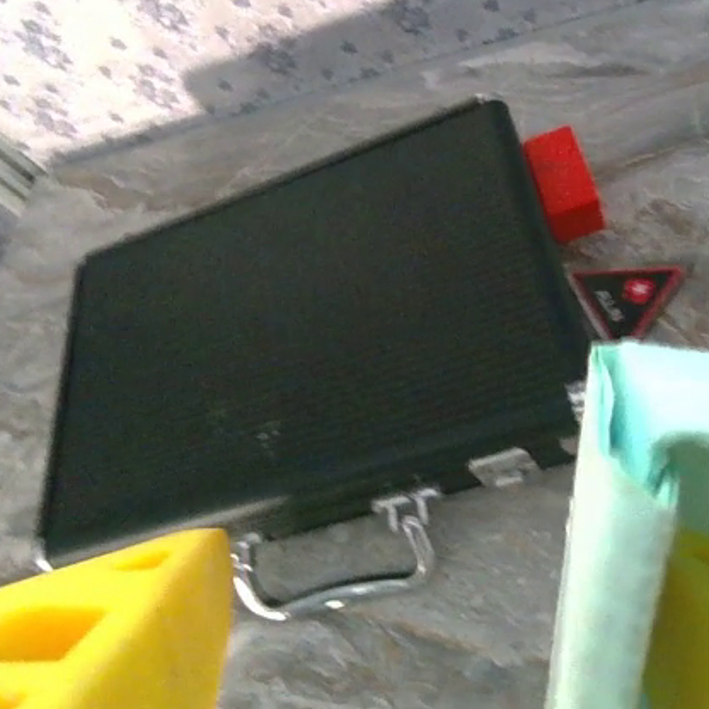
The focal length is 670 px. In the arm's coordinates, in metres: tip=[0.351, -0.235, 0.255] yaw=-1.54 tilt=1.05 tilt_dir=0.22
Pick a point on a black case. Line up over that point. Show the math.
Black case: pixel (307, 350)
Going straight down, the gripper lands at: (599, 683)
Offset right in the image ≈ -0.116 m
Offset up in the image ≈ 0.146 m
Image right, in the arm's axes = (cos(yaw), sin(yaw)) = (cos(-1.54), sin(-1.54)) = (0.031, -1.000)
Image up, in the arm's axes = (-sin(yaw), cos(yaw)) = (1.000, 0.031)
Move = offset right × image right + offset up × image up = -0.116 × (0.031, -1.000) + 0.146 × (1.000, 0.031) = (0.142, 0.121) m
Goal = tip + move = (0.351, -0.235) + (0.142, 0.121) = (0.493, -0.114) m
Length of the move = √(0.142² + 0.121²) = 0.187 m
Lined up to begin with (within 0.02 m)? 0.187 ≥ 0.02, so no
